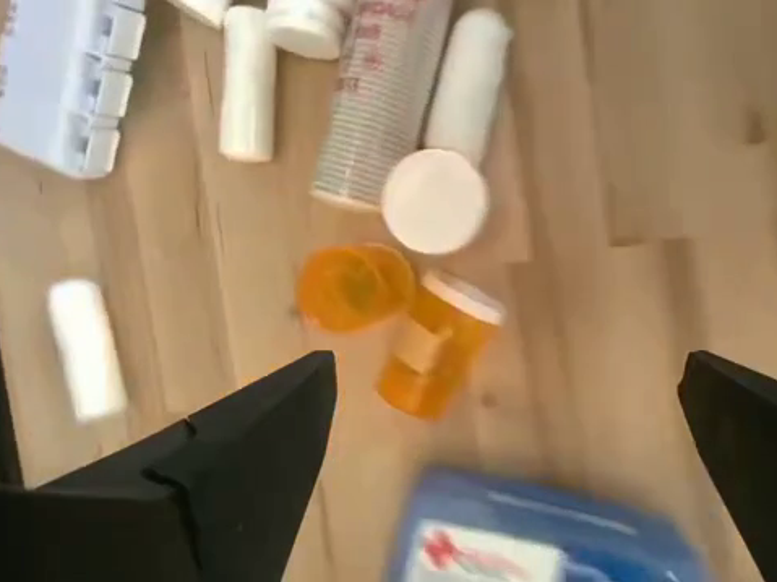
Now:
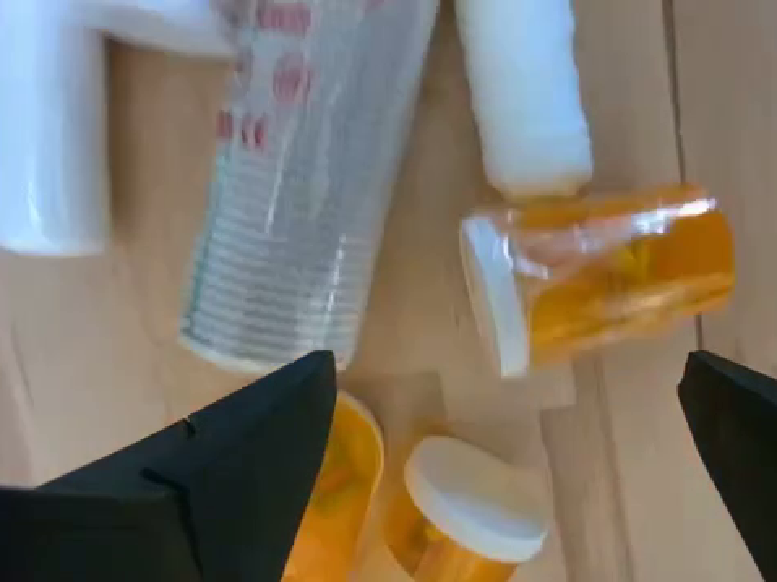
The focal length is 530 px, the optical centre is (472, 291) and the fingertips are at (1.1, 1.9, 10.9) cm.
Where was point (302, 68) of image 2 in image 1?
[377, 55]
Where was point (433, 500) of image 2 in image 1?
[440, 286]
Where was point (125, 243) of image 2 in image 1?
[279, 161]
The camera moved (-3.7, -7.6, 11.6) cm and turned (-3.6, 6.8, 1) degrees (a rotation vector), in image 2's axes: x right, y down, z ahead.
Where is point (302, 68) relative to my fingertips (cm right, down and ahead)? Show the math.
In image 1: (377, 55)
Lens distortion: small
With the camera's turn undone = (377, 55) rotated by (3.6, -6.8, -1) degrees = (301, 8)
Disparity in y = 8 - 68 = -60 px
Pixels from centre = 8 - 291 = -283 px
Depth = (focal length * move down - pixels from centre * move ahead) / disparity = (530 * (-7.6) - (-283) * 11.6) / (-60) = (-4028 - (-3282.8)) / (-60) = -745.2 / (-60) = 12.4 cm
Right of the camera = (x - centre x) * depth / focal length = (302 - 472) * 12.4 / 530 = -4.0 cm
Down from the camera = (y - centre y) * depth / focal length = (68 - 291) * 12.4 / 530 = -5.2 cm
From the fingertips = (right, down, depth) - fingertips = (-4.0, -5.2, 12.4) - (1.1, 1.9, 10.9) = (-5.1, -7.1, 1.5) cm
If I closed now, would that point be between the fingertips? no
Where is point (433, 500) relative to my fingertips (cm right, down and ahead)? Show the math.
In image 1: (440, 286)
Lens distortion: small
With the camera's turn undone = (440, 286) rotated by (3.6, -6.8, -1) degrees = (376, 253)
Disparity in y = 253 - 500 = -247 px
Pixels from centre = 253 - 291 = -38 px
Depth = (focal length * move down - pixels from centre * move ahead) / disparity = (530 * (-7.6) - (-38) * 11.6) / (-247) = (-4028 - (-440.8)) / (-247) = -3587.2 / (-247) = 14.5 cm
Right of the camera = (x - centre x) * depth / focal length = (433 - 472) * 14.5 / 530 = -1.1 cm
Down from the camera = (y - centre y) * depth / focal length = (500 - 291) * 14.5 / 530 = 5.7 cm
From the fingertips = (right, down, depth) - fingertips = (-1.1, 5.7, 14.5) - (1.1, 1.9, 10.9) = (-2.2, 3.8, 3.6) cm
If I closed now, would that point be between the fingertips? no
